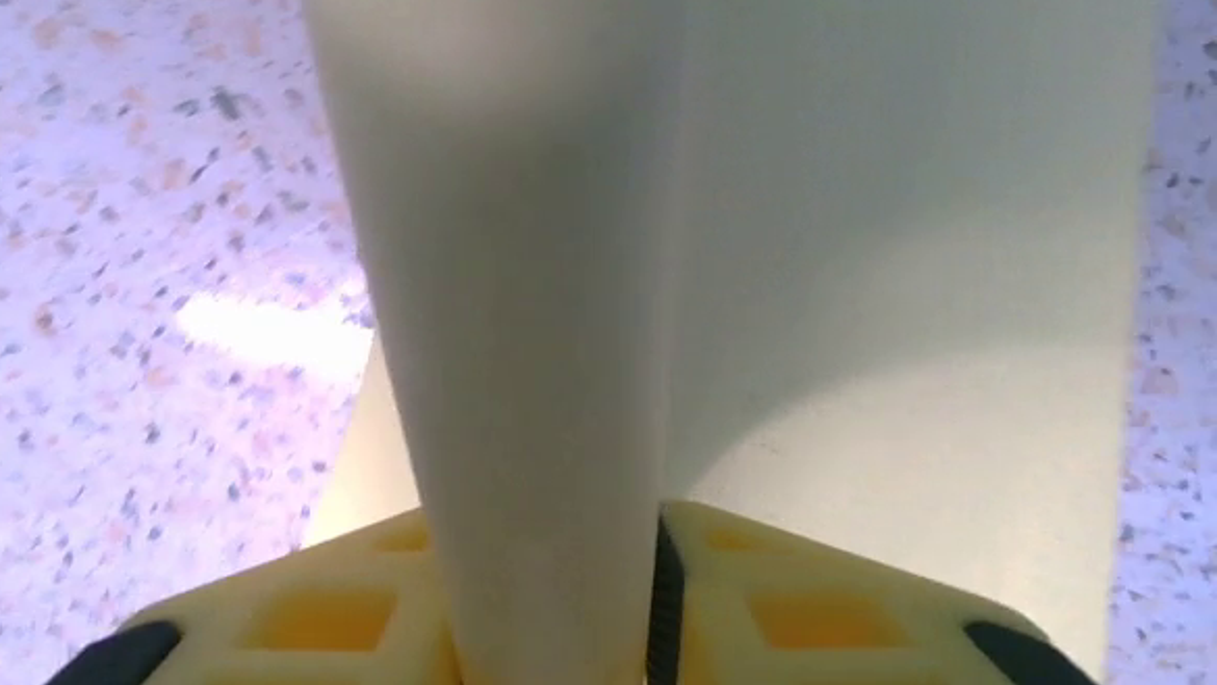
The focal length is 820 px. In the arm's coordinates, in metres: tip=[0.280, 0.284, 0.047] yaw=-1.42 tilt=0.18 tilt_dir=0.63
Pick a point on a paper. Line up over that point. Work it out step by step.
Paper: at (760, 144)
Where the gripper would land: (566, 538)
Gap right in the image ≈ 0.025 m
Gap up in the image ≈ 0.039 m
Image right, in the arm's axes = (cos(yaw), sin(yaw)) = (cos(-1.42), sin(-1.42)) = (0.150, -0.989)
Image up, in the arm's axes = (-sin(yaw), cos(yaw)) = (0.989, 0.150)
Move = gap right × image right + gap up × image up = 0.025 × (0.150, -0.989) + 0.039 × (0.989, 0.150) = (0.042, -0.019) m
New position = tip + move = (0.280, 0.284) + (0.042, -0.019) = (0.322, 0.265) m
Length of the move = √(0.042² + (-0.019)²) = 0.046 m
Lined up before the move (within 0.02 m)? 0.046 ≥ 0.02, so no
